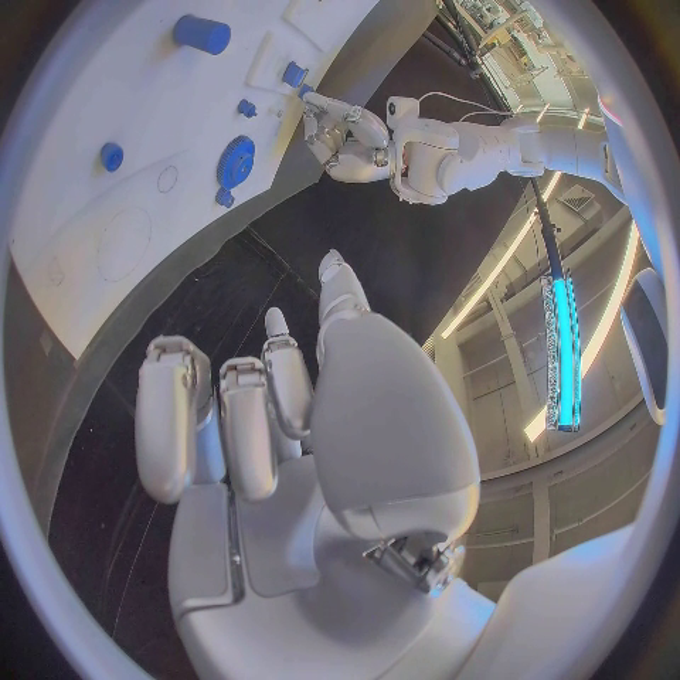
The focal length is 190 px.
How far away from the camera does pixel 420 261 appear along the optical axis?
1.083 meters

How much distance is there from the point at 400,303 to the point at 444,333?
1612mm

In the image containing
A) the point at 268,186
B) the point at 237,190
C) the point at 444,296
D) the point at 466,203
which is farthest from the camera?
the point at 444,296

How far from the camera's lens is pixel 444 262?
1.086m

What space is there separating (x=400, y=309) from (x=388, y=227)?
0.456 m

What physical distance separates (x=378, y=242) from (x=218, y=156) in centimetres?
98.2

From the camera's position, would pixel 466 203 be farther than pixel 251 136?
Yes

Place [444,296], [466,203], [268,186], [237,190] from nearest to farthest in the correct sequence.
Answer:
[237,190], [268,186], [466,203], [444,296]

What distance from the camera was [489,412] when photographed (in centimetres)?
202.4

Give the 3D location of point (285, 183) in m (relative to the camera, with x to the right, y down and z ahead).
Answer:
(-0.121, -0.310, 0.409)

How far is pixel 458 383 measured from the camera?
7.379 ft

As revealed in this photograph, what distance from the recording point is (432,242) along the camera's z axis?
1.024 m

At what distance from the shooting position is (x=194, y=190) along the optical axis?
0.528 ft

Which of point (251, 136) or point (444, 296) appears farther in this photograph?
point (444, 296)

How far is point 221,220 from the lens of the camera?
0.262 m

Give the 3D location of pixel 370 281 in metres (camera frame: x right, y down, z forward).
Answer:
(0.220, -0.282, 1.134)

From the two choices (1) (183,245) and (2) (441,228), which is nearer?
(1) (183,245)

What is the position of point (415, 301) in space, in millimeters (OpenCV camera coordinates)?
(551, -207, 1223)

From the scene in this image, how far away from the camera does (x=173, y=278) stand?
0.718 feet

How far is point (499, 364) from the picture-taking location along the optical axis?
2.084m

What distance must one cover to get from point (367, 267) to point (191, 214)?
1.004 m

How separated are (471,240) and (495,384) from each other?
2001mm

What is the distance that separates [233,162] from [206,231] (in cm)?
10.6
